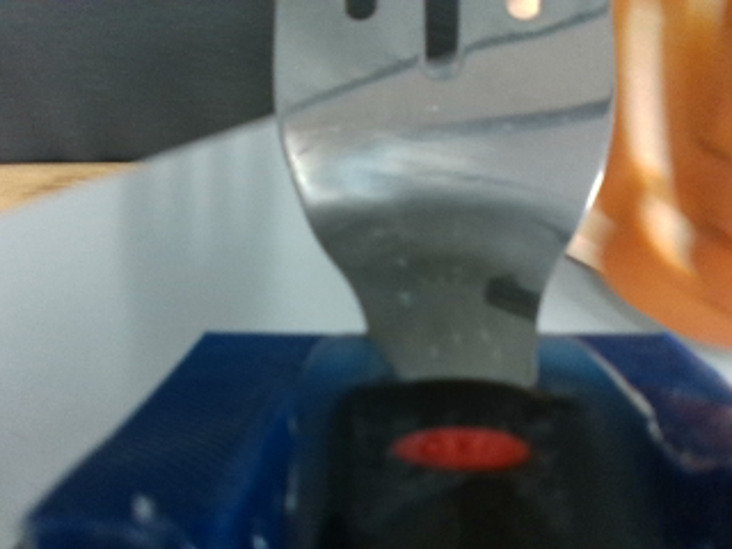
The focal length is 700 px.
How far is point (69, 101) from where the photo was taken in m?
0.408

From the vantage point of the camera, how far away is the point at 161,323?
176mm

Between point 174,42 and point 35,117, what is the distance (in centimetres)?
10.5

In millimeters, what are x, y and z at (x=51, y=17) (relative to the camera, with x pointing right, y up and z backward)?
(-164, 128, -353)

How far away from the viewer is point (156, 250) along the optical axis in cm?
18.4

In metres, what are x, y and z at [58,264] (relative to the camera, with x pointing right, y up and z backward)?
(-0.082, 0.002, -0.180)

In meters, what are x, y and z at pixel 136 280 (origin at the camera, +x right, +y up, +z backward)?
(-0.062, -0.002, -0.180)

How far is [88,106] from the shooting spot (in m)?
0.413

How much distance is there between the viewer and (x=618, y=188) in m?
0.179

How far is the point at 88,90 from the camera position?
0.402m

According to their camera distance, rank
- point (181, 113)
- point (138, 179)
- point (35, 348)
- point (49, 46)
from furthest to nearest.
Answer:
point (181, 113), point (49, 46), point (138, 179), point (35, 348)

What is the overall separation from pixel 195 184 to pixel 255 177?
0.054ft

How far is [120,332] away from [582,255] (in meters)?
0.122

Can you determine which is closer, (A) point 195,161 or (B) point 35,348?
(B) point 35,348

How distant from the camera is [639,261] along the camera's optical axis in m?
0.173

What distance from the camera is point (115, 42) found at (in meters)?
0.374

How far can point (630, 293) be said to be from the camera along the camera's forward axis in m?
0.181

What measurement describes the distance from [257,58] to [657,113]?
276mm

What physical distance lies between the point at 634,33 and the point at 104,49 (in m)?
0.293

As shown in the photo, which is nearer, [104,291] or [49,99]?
[104,291]

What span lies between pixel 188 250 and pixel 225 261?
0.033 ft

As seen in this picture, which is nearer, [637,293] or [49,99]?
[637,293]

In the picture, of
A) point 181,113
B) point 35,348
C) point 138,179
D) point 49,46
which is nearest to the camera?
point 35,348
